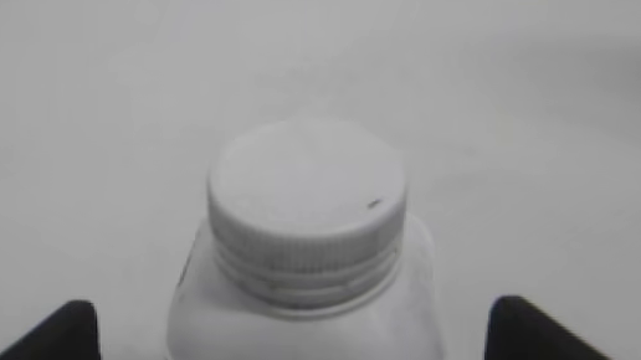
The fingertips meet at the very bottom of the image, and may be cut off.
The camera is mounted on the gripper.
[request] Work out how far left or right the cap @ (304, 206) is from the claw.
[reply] Right by 0.2 cm.
